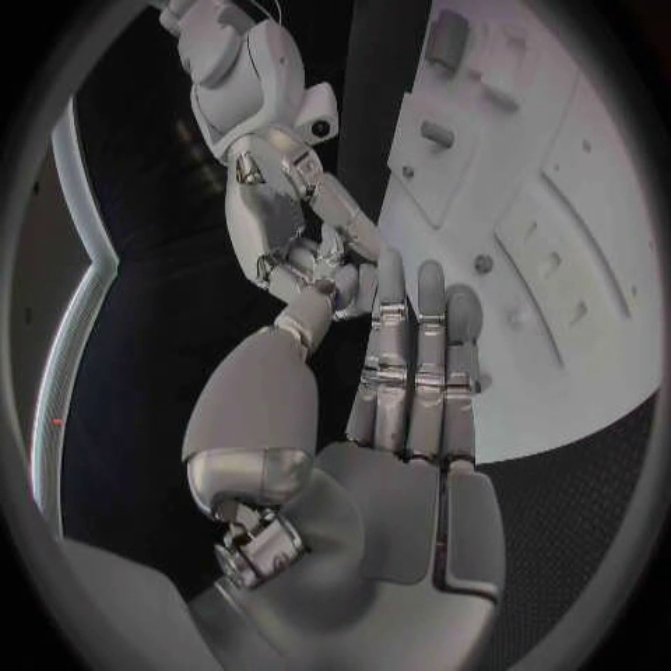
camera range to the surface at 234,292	87.1cm
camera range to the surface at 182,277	91.3cm
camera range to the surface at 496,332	16.1cm
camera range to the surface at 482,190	13.9cm
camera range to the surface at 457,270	20.2cm
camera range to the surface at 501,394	16.4cm
